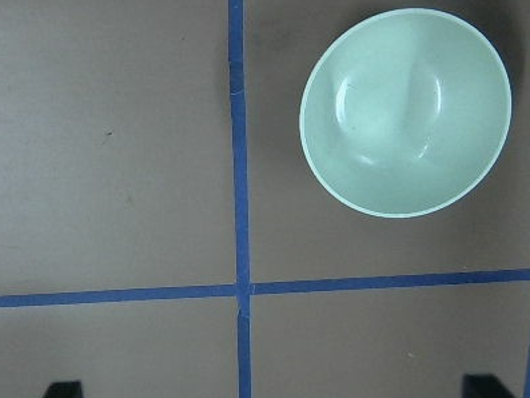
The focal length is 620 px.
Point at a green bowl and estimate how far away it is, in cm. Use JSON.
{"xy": [405, 107], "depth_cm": 43.8}
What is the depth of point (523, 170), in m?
0.463
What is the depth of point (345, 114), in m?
0.439
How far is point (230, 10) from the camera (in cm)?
42.4
